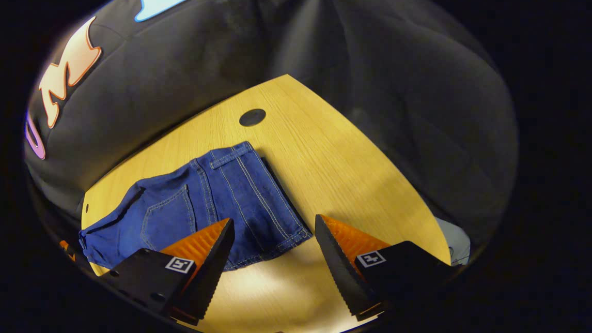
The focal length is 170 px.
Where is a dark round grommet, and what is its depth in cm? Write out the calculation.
Position in the image: (252, 117)
Edge pixels: (240, 123), (265, 111)
Size in pixels = sqrt((265 - 240)^2 + (123 - 111)^2) = 28 px
True size ≈ 5.6 cm
Distance = focal length * true size / size in pixels = 170 * 5.6 / 28 = 34.0 cm
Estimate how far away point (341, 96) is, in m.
0.52
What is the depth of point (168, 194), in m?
0.22
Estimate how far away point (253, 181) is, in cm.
20.3
